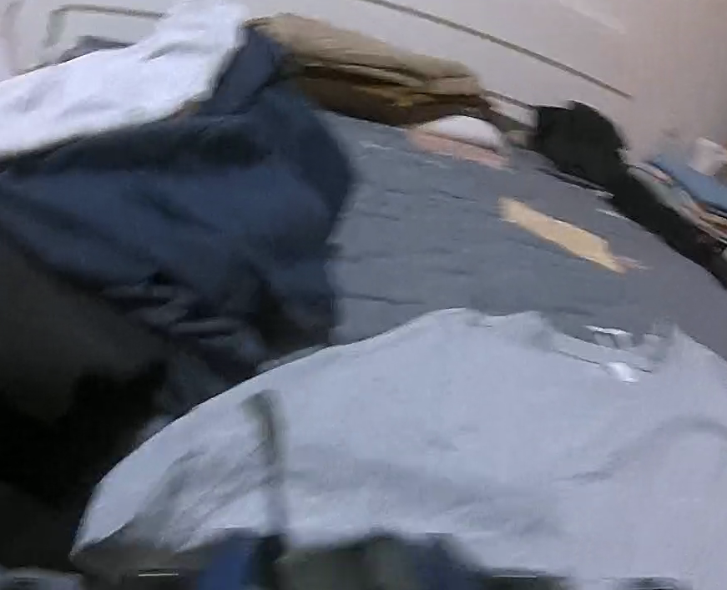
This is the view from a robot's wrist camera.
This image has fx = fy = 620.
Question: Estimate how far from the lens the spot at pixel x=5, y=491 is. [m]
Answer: 0.175 m

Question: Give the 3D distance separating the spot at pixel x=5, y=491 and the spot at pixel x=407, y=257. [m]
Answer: 0.443 m

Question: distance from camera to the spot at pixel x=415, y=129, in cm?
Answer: 144.3 cm

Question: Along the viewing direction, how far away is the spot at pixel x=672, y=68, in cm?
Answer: 190.4 cm

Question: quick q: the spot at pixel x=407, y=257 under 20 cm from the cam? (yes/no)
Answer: no

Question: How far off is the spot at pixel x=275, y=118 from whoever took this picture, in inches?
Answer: 18.3 in

